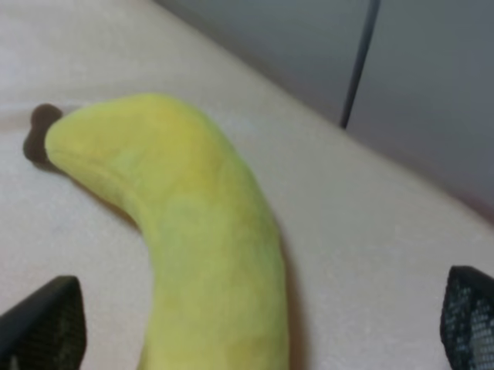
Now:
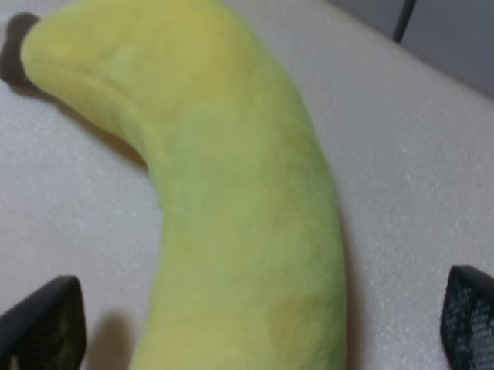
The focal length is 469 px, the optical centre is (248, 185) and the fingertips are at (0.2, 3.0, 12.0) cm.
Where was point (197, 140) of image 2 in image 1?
[180, 222]
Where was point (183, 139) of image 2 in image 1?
[170, 221]
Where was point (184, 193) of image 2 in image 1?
[170, 261]
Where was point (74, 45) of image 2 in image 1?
[88, 143]
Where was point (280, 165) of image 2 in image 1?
[237, 240]
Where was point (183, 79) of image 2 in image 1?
[171, 176]
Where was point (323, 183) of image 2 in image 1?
[270, 250]
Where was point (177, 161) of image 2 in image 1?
[164, 235]
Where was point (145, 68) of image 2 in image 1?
[143, 167]
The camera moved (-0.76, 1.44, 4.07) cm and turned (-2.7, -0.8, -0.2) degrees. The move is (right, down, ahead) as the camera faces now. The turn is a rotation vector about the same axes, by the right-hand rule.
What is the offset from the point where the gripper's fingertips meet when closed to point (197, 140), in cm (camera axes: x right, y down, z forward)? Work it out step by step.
Same point in image 1: (180, 222)
Lens distortion: small
Corrected for the turn = (180, 222) rotated by (2.7, 0.8, 0.2) degrees = (187, 200)
Parallax in y = 200 - 140 = 60 px
Pixels from centre = 200 - 185 = 15 px
Depth = (focal length * move down - pixels from centre * move ahead) / parallax = (469 * 1.44 - 15 * 4.07) / 60 = (675.36 - 61.05) / 60 = 614.31 / 60 = 10.2 cm
Right of the camera = (x - centre x) * depth / focal length = (197 - 248) * 10.2 / 469 = -1.1 cm
Down from the camera = (y - centre y) * depth / focal length = (140 - 185) * 10.2 / 469 = -1.0 cm
From the fingertips = (right, down, depth) - fingertips = (-1.1, -1.0, 10.2) - (0.2, 3.0, 12.0) = (-1.3, -4.0, -1.8) cm
Between the fingers? no
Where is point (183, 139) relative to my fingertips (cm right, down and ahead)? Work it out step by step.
Same point in image 1: (170, 221)
Lens distortion: small
Corrected for the turn = (170, 221) rotated by (2.7, 0.8, 0.2) degrees = (177, 199)
Parallax in y = 199 - 139 = 60 px
Pixels from centre = 199 - 185 = 14 px
Depth = (focal length * move down - pixels from centre * move ahead) / parallax = (469 * 1.44 - 14 * 4.07) / 60 = (675.36 - 56.98) / 60 = 618.38 / 60 = 10.3 cm
Right of the camera = (x - centre x) * depth / focal length = (183 - 248) * 10.3 / 469 = -1.4 cm
Down from the camera = (y - centre y) * depth / focal length = (139 - 185) * 10.3 / 469 = -1.0 cm
From the fingertips = (right, down, depth) - fingertips = (-1.4, -1.0, 10.3) - (0.2, 3.0, 12.0) = (-1.6, -4.0, -1.7) cm
Between the fingers? no
